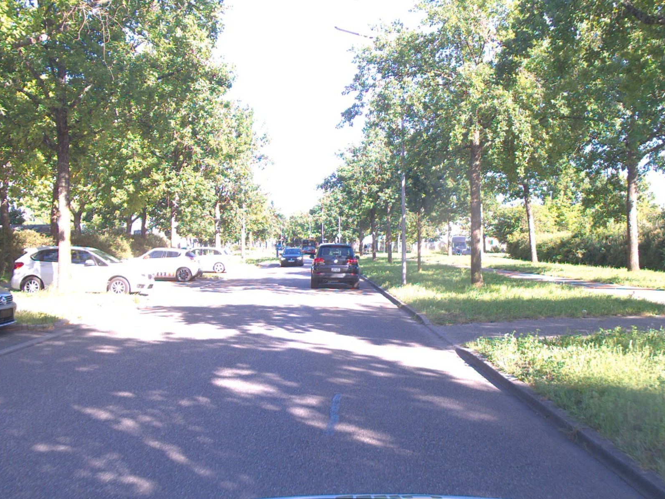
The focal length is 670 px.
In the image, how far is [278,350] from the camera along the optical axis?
32.4 feet

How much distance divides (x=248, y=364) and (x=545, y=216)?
62.2 metres

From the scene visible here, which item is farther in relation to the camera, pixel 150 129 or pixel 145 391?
pixel 150 129

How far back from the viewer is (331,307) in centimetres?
1661

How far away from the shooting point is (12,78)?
21.4m

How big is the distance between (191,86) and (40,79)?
13.5ft

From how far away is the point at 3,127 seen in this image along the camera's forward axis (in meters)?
19.4

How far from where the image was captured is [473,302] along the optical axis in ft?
49.8

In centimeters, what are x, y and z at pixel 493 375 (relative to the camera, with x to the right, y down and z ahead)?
(196, 147, 816)

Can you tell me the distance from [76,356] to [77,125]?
438 inches

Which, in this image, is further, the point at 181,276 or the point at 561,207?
the point at 561,207

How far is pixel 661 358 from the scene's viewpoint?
723 centimetres

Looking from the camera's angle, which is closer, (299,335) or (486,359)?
(486,359)

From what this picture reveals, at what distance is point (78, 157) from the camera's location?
21347 millimetres

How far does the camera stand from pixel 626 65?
26.3ft

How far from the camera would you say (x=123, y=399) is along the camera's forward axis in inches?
272

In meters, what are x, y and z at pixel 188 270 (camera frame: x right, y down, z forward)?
(-6.79, 0.94, 31.97)

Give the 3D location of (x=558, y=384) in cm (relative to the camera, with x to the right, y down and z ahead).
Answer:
(229, 130, 673)

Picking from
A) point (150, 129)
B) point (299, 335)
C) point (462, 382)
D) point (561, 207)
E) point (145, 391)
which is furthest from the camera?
point (561, 207)

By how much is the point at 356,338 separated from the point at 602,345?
13.9 feet

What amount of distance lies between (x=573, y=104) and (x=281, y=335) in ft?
42.4

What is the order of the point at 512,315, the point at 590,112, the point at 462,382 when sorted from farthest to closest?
the point at 590,112
the point at 512,315
the point at 462,382

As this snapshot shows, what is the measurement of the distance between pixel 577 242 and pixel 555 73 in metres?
33.7
